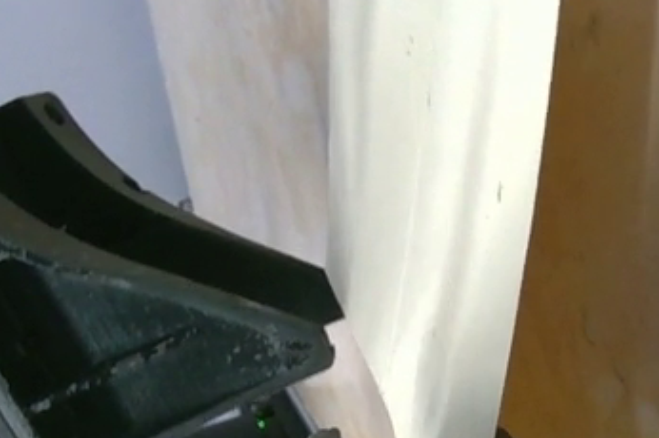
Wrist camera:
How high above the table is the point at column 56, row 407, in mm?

96

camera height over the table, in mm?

77

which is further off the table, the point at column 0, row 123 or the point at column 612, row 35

point at column 0, row 123

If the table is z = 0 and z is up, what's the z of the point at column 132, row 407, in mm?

78

